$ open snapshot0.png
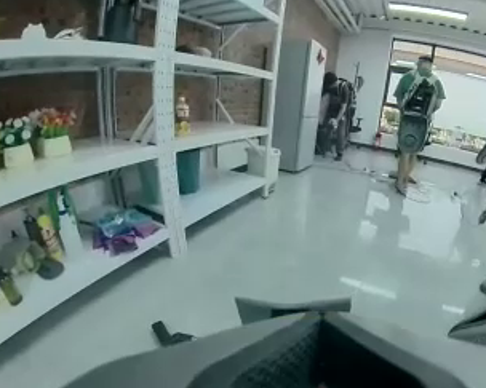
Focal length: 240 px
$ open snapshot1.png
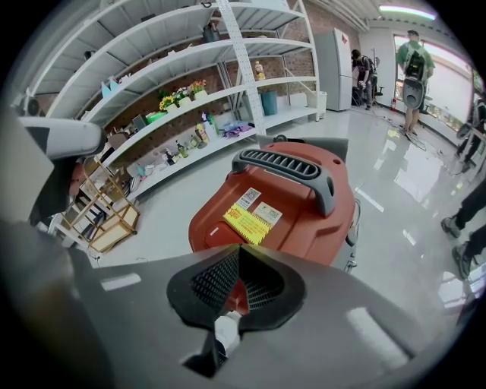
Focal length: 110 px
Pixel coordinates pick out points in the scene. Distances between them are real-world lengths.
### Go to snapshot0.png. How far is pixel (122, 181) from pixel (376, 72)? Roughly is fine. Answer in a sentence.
The distance from pixel (122, 181) to pixel (376, 72) is 4.9m.

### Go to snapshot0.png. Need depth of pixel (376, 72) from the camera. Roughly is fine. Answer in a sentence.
The camera is separated from pixel (376, 72) by 4.1m.

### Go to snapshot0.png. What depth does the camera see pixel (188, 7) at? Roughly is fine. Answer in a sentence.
The camera sees pixel (188, 7) at a depth of 1.4m.

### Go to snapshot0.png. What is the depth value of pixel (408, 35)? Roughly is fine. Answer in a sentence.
Pixel (408, 35) has a depth from the camera of 3.5m.

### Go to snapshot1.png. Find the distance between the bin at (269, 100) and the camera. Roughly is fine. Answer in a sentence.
The bin at (269, 100) appears at a camera distance of 1.1m.

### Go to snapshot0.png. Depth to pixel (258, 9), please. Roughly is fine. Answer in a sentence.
The camera is separated from pixel (258, 9) by 1.3m.

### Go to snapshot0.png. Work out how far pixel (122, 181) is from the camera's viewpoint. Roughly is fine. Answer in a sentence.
Relative to the camera, pixel (122, 181) sits at a depth of 1.6m.

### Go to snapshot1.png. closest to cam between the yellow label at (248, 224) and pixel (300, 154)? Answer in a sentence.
Between the yellow label at (248, 224) and pixel (300, 154), the one closer to the camera is the yellow label at (248, 224).

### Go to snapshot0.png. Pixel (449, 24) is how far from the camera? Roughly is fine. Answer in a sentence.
The camera is separated from pixel (449, 24) by 2.9m.

